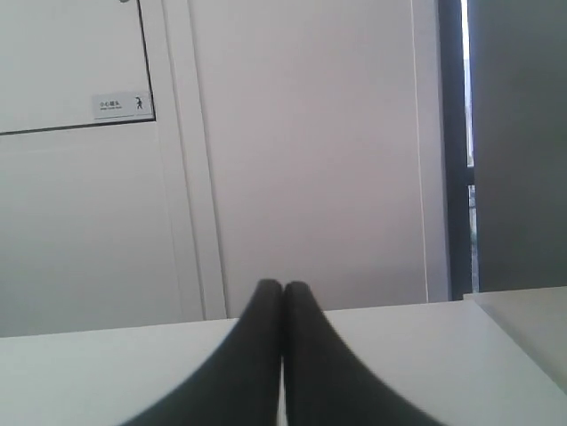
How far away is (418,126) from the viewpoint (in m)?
1.01

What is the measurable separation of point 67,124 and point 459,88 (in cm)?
93.1

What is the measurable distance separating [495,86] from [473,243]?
0.35 meters

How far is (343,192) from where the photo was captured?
104.6cm

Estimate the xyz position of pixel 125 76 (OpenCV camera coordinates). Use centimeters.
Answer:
(-37.9, -32.7, 104.3)

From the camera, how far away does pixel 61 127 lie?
107.5cm

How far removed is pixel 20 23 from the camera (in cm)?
104.2

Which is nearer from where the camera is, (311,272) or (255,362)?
(255,362)

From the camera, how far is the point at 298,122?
1028 millimetres

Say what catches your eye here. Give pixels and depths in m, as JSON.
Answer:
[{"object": "cabinet", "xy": [302, 159], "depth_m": 1.042}]

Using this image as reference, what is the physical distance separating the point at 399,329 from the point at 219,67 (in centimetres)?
70.3

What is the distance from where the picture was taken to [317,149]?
1.03 m

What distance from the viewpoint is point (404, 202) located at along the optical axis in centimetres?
103.7

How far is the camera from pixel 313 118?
3.358 feet

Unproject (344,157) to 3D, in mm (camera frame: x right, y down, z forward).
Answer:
(143, -132, 1033)

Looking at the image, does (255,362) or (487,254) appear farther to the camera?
(487,254)

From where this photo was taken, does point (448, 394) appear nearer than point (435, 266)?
Yes

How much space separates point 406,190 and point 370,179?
8.6cm
